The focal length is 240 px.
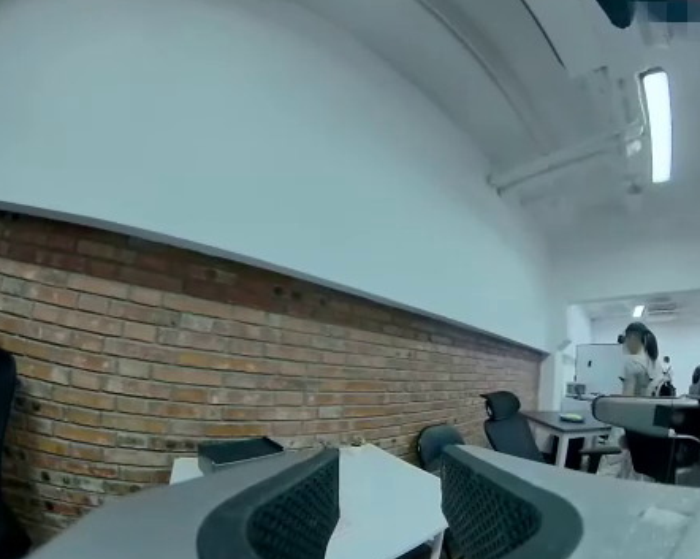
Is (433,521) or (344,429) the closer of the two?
(433,521)

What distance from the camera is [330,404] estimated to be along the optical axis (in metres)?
0.940

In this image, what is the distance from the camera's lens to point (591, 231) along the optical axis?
2.245 metres

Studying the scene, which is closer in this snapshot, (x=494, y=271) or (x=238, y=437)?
(x=238, y=437)

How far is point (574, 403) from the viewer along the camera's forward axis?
7.635 feet

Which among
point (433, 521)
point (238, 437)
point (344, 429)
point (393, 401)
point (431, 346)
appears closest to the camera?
point (433, 521)

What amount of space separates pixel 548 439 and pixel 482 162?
3240 millimetres

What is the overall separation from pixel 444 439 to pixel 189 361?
4.376ft

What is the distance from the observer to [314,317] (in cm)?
100.6

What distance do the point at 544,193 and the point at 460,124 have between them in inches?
52.20

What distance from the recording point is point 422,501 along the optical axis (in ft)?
1.550

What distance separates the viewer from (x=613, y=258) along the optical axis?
1954mm

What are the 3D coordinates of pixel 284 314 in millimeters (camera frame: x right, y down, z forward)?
(-262, 133, 946)

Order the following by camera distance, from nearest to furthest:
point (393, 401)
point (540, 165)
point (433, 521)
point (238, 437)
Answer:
point (433, 521), point (238, 437), point (393, 401), point (540, 165)

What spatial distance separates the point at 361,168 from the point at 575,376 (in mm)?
4635

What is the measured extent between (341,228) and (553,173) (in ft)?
6.503

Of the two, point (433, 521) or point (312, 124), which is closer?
point (433, 521)

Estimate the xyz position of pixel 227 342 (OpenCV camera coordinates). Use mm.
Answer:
(-445, 212, 814)

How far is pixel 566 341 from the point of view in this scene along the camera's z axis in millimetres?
2234

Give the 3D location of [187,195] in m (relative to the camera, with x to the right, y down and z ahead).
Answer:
(-0.521, -0.281, 0.719)

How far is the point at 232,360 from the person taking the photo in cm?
80.6

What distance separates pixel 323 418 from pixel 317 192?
0.935 m

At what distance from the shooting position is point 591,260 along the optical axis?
2.196 metres
